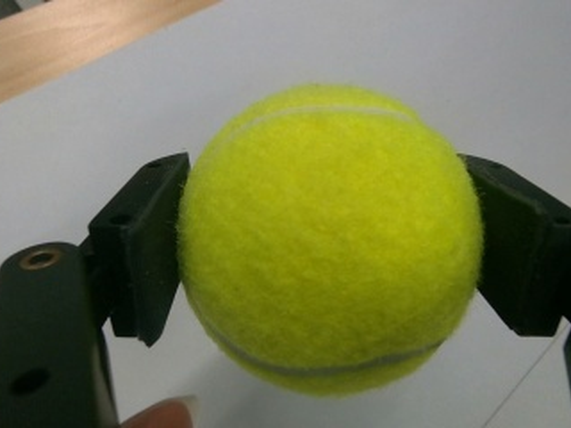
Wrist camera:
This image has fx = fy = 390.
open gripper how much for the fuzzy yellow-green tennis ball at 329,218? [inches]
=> 2.6 inches
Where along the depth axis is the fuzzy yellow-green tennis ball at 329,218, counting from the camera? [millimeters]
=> 73 millimeters
